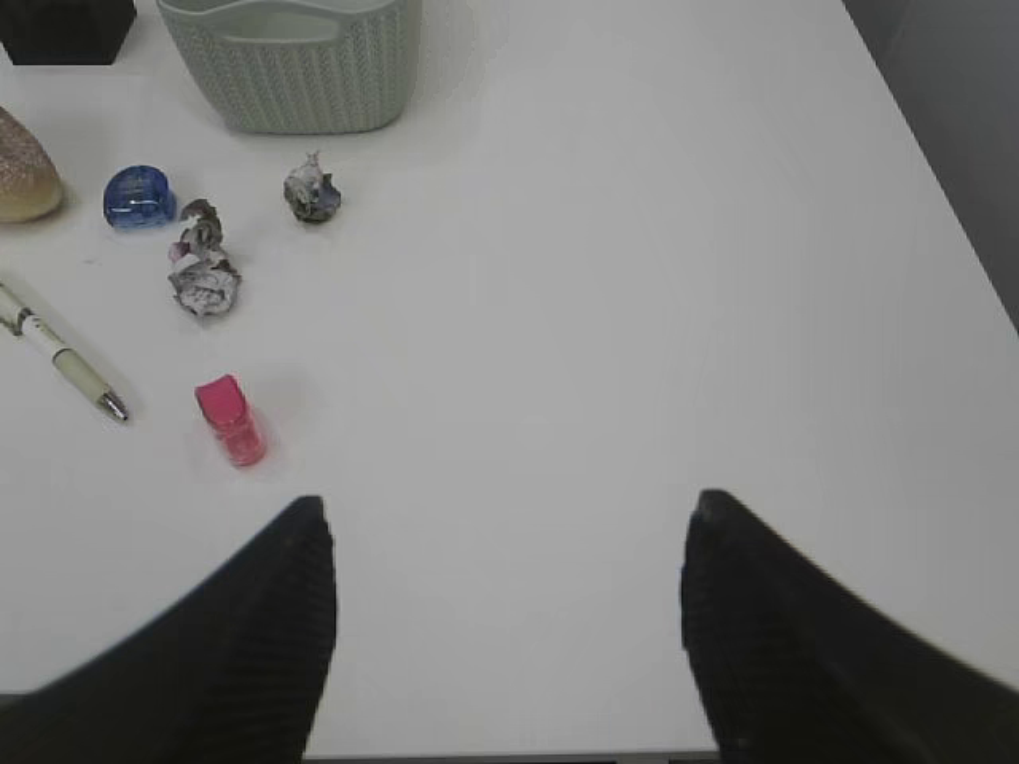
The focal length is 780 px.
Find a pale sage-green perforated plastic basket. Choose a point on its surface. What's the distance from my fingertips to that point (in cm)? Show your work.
Where the fingertips would meet: at (505, 516), depth ≈ 12.1 cm
Pale sage-green perforated plastic basket: at (295, 66), depth ≈ 46.7 cm
Forward = object depth − fingertip depth = 46.7 − 12.1 = 34.6 cm
Right of the fingertips ≈ -12.8 cm
Down from the fingertips ≈ -19.6 cm
Straight-line distance = √(forward² + right² + down²) = √(34.6² + (-12.8)² + (-19.6)²) = 41.8 cm
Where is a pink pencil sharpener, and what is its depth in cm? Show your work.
Location: (231, 420)
Edges: (212, 382), (253, 464)
Span in the image = √((253 − 212)² + (464 − 382)²) = 92 px
Actual span ≈ 4.3 cm
Depth = focal length × actual span / span in the image = 780 × 4.3 / 92 = 36.5 cm
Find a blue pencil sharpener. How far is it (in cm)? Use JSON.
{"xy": [140, 194], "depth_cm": 46.1}
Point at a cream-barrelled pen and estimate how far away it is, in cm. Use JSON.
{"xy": [62, 358], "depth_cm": 39.6}
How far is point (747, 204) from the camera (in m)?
0.490
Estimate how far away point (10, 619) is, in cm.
32.8
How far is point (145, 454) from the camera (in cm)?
37.6
